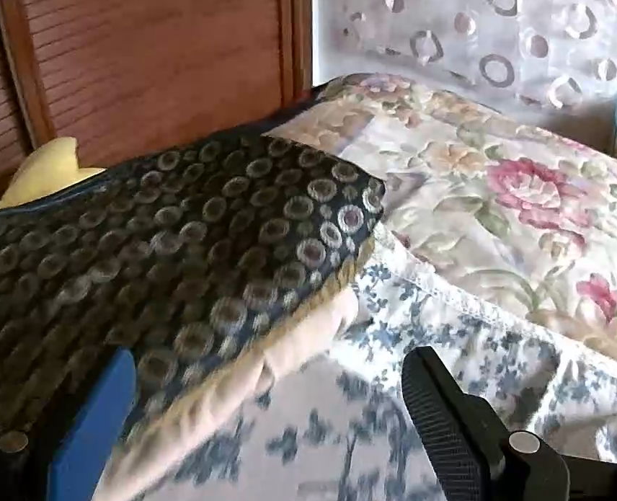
> Using depth, how far is the spot at 566,212 from the spot at 484,34?
A. 1.14 m
B. 0.59 m
A
> Depth of the spot at 566,212 from the viewer?
A. 1.20 m
B. 0.84 m
B
> What's the camera's distance to the spot at 484,34?
A. 0.35 m
B. 0.98 m
C. 1.63 m
D. 0.59 m
C
